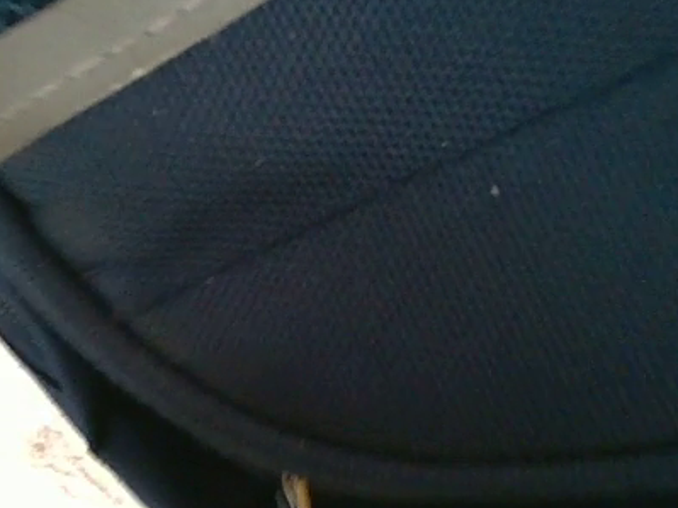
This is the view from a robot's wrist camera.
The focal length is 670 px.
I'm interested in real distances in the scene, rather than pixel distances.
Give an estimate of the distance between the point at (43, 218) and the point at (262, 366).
26 millimeters
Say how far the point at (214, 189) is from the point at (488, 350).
30 millimeters
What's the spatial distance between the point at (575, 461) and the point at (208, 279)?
42 millimeters
